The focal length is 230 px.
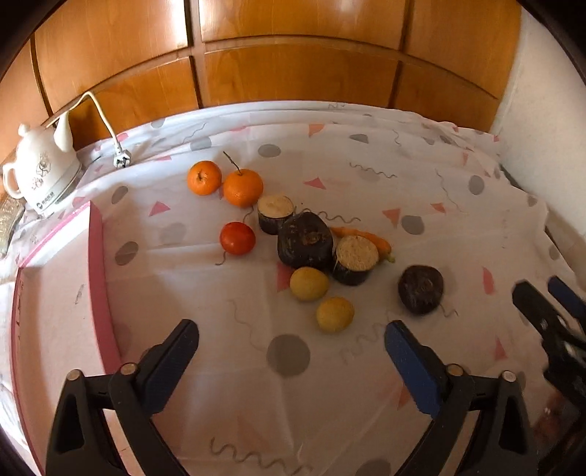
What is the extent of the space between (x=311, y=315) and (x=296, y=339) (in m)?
0.021

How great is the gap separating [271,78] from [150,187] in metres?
0.279

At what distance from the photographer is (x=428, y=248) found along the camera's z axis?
0.202 metres

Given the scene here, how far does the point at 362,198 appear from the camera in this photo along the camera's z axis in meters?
0.239

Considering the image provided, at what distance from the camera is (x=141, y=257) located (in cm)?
18.2

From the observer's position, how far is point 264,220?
19.5 cm

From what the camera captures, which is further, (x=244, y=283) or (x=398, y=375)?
(x=244, y=283)

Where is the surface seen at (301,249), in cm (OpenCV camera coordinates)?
(0.8, -0.4, 17.1)

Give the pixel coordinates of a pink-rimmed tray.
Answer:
(95, 264)

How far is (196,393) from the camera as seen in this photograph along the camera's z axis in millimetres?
123

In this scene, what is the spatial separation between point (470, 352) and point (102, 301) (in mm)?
324

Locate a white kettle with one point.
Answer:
(42, 171)

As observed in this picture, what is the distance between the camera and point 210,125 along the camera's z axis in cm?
31.3

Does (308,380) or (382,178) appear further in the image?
(382,178)

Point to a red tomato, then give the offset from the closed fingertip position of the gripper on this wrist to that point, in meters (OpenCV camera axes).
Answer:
(237,238), offset (-0.043, -0.048, 0.047)

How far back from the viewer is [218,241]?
0.650ft

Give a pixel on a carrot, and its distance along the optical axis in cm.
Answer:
[366,235], 18.8 cm

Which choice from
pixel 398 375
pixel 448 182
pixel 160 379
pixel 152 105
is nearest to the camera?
pixel 160 379

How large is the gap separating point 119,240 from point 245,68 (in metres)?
0.339

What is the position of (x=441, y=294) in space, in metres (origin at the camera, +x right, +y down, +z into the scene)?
(0.125, 0.033, 0.154)

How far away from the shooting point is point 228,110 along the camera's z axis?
32.7 cm
